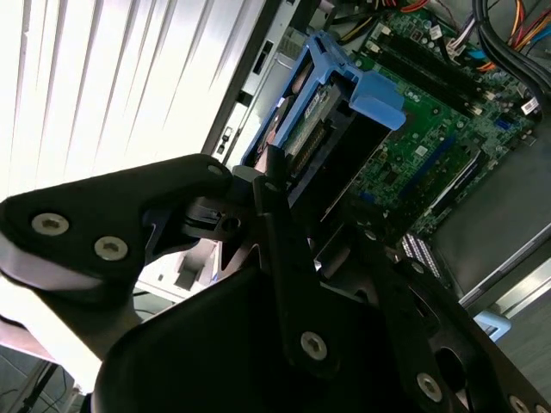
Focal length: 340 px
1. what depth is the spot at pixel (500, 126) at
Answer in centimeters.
~42.8 cm
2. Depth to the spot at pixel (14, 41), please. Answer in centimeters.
~42.6 cm
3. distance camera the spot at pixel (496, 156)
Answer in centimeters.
~45.1 cm
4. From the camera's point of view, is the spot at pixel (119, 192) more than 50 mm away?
yes
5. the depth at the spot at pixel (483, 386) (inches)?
~3.3 in
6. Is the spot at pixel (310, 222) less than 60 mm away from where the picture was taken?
no
